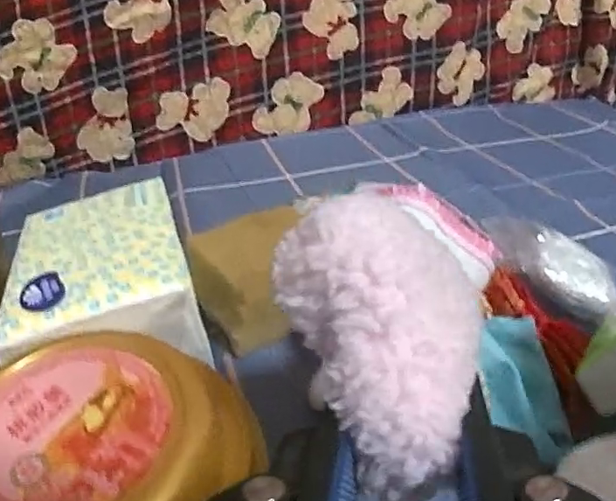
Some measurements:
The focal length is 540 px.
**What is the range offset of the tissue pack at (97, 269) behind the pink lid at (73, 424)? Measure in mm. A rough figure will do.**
74 mm

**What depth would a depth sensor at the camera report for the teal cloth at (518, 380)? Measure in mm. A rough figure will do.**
180 mm

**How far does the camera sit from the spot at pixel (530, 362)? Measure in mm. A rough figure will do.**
191 mm

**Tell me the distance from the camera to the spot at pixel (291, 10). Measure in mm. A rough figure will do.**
484 mm

